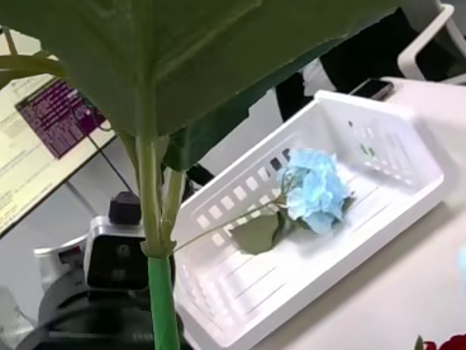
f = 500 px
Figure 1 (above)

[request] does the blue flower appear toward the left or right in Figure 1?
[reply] right
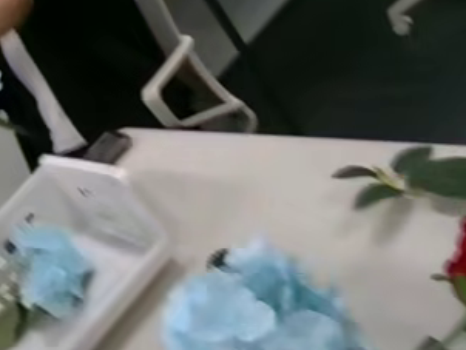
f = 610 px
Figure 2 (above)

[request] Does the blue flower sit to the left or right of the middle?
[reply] left
